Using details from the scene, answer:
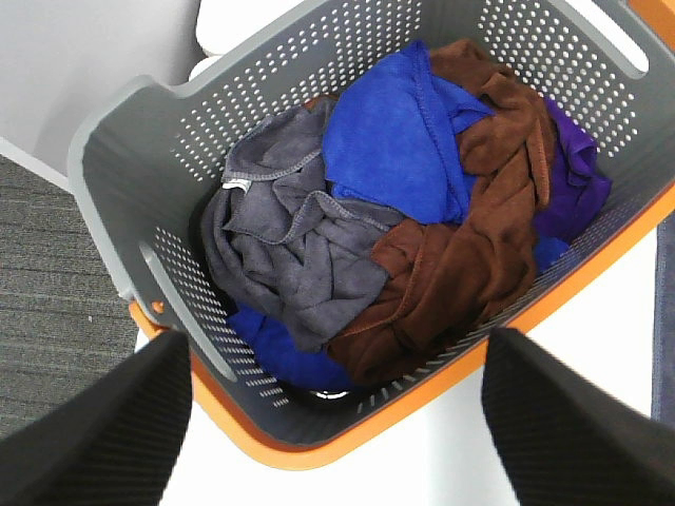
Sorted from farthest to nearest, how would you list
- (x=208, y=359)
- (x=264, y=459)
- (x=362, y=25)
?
(x=362, y=25) → (x=208, y=359) → (x=264, y=459)

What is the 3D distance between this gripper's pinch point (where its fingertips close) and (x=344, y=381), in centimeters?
31.2

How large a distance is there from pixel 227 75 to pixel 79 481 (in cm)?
35.2

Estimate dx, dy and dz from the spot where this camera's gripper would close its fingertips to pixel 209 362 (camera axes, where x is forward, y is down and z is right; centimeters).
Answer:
(19.8, 4.9, -7.7)

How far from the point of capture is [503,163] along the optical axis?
44.1 cm

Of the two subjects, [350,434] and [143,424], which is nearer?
[143,424]

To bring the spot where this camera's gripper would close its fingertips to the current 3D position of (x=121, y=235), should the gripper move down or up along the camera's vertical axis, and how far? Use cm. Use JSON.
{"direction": "up", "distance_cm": 2.8}

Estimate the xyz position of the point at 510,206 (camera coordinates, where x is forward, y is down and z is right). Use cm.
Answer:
(41.5, -1.9, 13.9)

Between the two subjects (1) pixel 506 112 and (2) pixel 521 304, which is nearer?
(2) pixel 521 304

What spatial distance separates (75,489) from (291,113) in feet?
1.40

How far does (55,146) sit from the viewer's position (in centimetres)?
39.5

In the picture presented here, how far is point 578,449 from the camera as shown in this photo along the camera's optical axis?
8.0cm

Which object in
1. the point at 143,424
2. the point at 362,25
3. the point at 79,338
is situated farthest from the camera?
the point at 79,338

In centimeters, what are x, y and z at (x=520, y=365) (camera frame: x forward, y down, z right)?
(10.0, 2.6, 3.5)

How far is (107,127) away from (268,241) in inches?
6.12

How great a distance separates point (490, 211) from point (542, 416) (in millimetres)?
348

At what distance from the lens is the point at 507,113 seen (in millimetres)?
443

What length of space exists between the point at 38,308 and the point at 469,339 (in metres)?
1.26

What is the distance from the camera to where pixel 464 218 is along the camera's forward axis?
45.2 centimetres

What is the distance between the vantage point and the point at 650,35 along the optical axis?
1.134 ft

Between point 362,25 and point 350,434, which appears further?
point 362,25

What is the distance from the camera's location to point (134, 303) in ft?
0.99

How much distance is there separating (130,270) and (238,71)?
0.17m

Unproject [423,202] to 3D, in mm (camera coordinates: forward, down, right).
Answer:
(450, -23, 76)

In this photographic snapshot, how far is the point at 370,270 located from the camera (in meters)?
0.42

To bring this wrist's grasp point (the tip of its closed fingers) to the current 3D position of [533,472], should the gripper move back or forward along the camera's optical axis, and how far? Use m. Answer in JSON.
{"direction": "back", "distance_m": 0.024}

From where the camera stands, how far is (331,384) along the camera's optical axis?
420 mm
